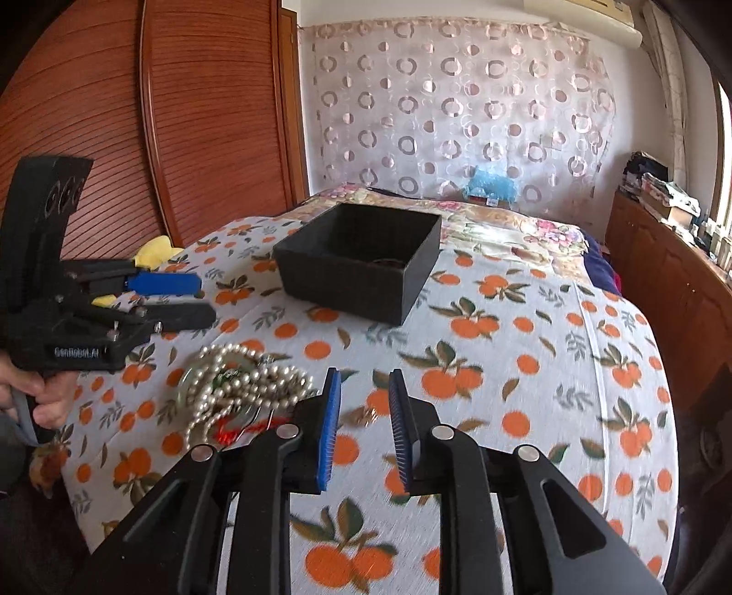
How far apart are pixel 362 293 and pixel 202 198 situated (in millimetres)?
983

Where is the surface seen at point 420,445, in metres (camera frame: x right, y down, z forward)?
(0.016, 0.040, 0.075)

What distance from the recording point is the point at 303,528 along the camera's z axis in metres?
0.117

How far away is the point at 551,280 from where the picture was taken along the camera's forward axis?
0.274 m

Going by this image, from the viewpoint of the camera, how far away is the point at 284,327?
0.245 m

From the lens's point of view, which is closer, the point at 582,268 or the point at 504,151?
the point at 582,268

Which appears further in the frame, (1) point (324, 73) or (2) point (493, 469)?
(1) point (324, 73)

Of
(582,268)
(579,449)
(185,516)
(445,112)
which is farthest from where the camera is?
(445,112)

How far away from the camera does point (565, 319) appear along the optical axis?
8.98 inches

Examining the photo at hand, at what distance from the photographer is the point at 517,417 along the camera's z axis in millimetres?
160

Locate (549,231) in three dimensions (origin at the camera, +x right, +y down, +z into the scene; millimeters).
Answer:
(859, -360, 1073)

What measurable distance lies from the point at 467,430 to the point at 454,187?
81.29 inches

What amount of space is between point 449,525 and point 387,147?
2.227 metres

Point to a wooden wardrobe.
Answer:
(137, 115)

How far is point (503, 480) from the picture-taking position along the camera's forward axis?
2.44 inches

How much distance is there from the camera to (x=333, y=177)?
2.188m

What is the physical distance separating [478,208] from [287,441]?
4.612 ft

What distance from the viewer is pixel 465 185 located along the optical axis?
6.028ft
